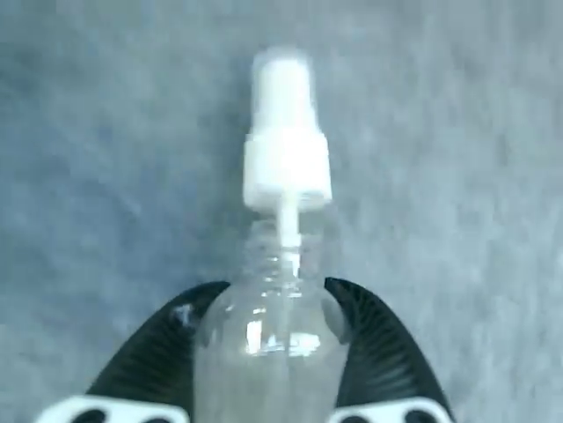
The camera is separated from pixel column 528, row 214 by 15 cm.
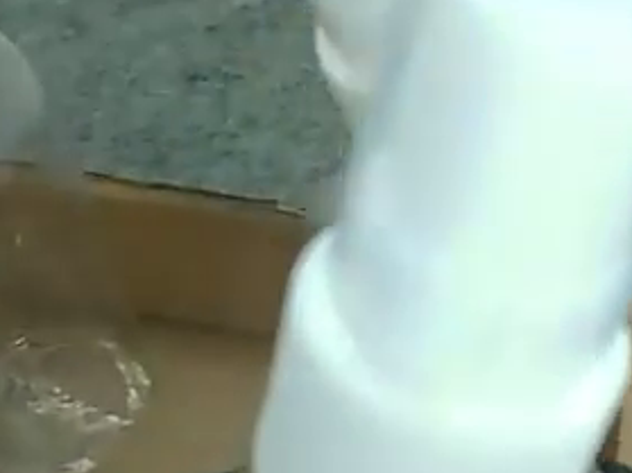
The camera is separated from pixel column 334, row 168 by 26 cm.
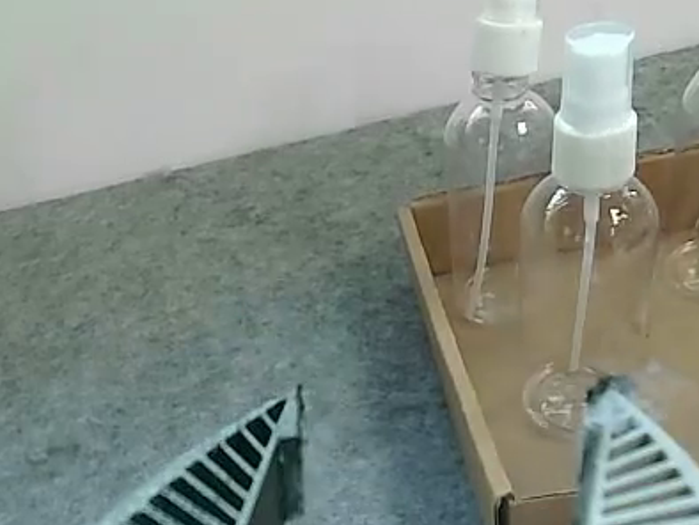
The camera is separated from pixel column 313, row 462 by 29 cm.
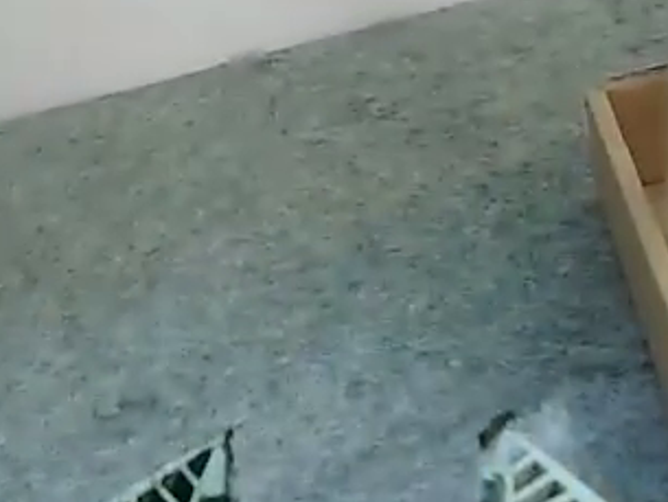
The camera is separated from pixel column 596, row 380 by 28 cm.
